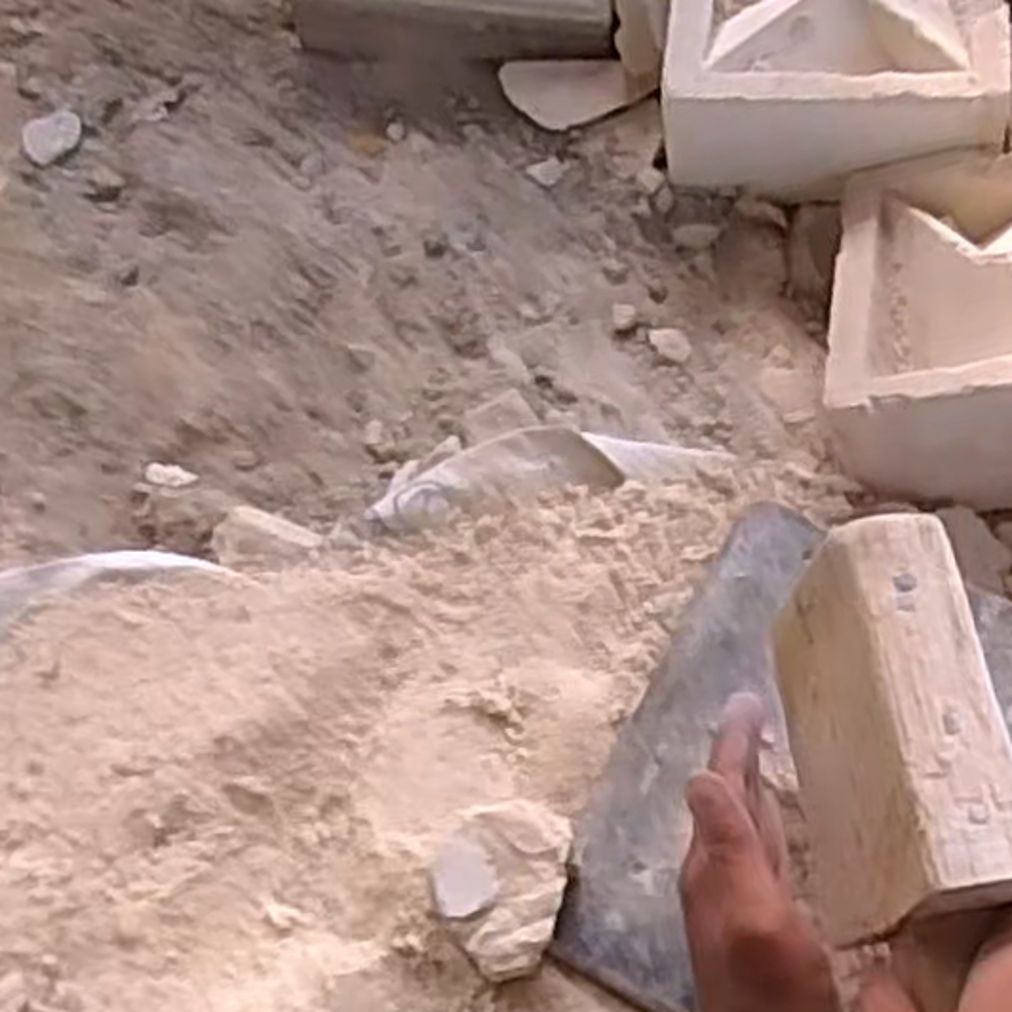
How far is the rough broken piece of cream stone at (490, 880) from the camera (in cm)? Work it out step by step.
Edges: (500, 802), (500, 982)
Physical size ≈ 7.6 cm
Apparent size = 982 - 802 = 180 px
Focal length ≈ 1350 px
Distance = focal length * physical size / apparent size = 1350 * 7.6 / 180 = 57.0 cm
